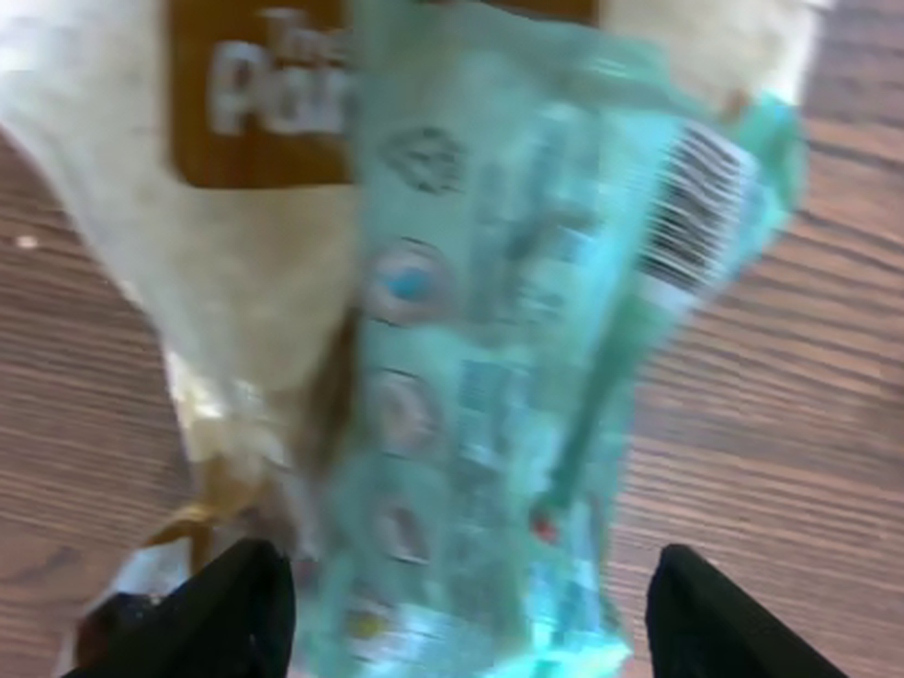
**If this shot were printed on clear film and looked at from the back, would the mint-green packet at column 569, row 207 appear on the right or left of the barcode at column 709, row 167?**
right

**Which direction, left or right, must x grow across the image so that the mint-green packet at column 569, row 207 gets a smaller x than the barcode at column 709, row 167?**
right

